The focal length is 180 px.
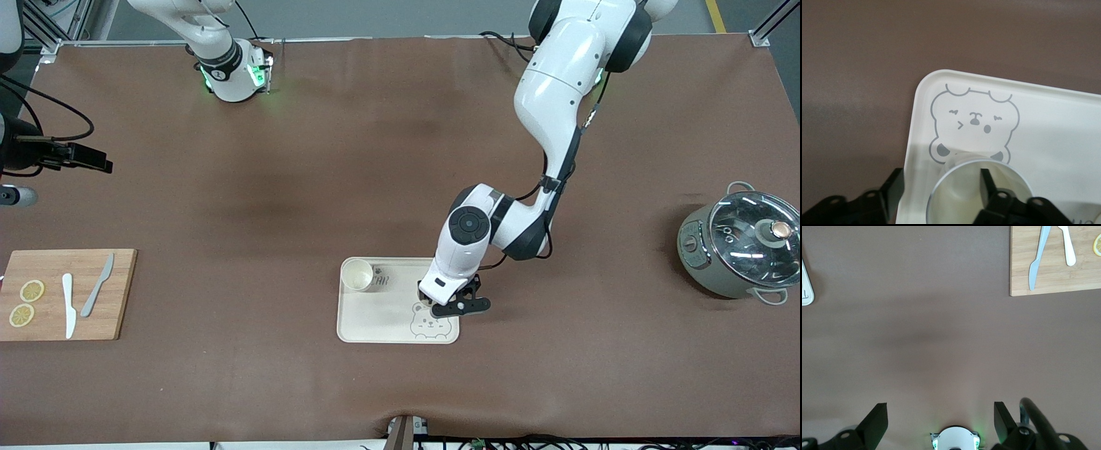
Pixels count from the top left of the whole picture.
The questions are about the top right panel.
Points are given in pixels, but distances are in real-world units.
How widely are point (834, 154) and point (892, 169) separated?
0.07 m

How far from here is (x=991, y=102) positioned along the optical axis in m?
0.21

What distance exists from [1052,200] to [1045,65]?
159 mm

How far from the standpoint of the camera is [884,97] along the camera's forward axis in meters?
0.20

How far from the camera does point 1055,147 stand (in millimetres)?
210

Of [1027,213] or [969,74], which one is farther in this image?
[969,74]

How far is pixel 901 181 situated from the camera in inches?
5.98

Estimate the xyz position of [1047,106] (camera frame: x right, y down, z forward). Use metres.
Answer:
(0.111, -0.009, 0.211)

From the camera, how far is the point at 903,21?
0.21 m

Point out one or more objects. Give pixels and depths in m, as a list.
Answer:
- cup [961, 195]: 0.191 m

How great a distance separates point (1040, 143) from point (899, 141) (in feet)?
0.53

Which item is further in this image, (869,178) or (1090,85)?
(1090,85)

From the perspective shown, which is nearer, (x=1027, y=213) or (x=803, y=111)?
(x=1027, y=213)

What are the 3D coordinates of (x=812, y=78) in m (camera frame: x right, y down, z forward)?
(-0.154, -0.040, 0.197)

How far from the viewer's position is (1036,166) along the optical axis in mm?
208

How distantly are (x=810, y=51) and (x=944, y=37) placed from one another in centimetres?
14.9

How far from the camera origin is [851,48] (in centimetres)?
20.1

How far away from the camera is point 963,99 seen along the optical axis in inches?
8.01
